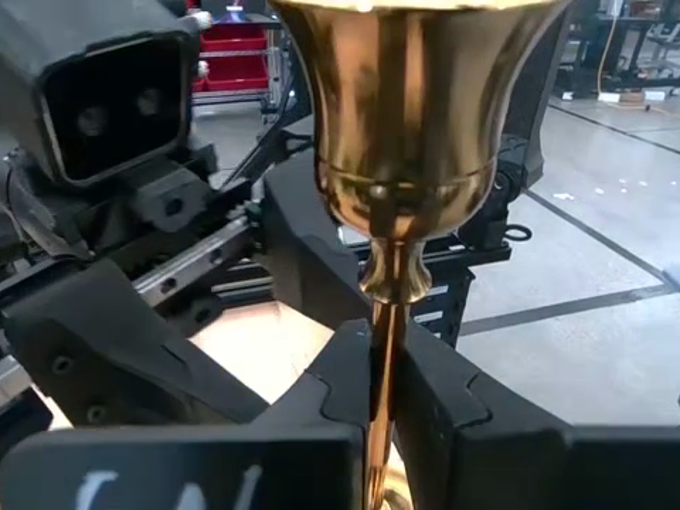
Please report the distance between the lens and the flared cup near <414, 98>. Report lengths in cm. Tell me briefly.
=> The flared cup near <414, 98> sits 7 cm from the camera.
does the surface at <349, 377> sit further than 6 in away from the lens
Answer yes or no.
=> no
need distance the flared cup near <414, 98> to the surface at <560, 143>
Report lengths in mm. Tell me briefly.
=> The flared cup near <414, 98> and the surface at <560, 143> are 4180 mm apart.
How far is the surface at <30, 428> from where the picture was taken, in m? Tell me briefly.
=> Seen from the camera, the surface at <30, 428> lies at a depth of 0.14 m.
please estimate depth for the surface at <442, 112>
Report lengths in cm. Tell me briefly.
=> Along the camera's viewing axis, the surface at <442, 112> is 7 cm out.
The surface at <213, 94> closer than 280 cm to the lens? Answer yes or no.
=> no
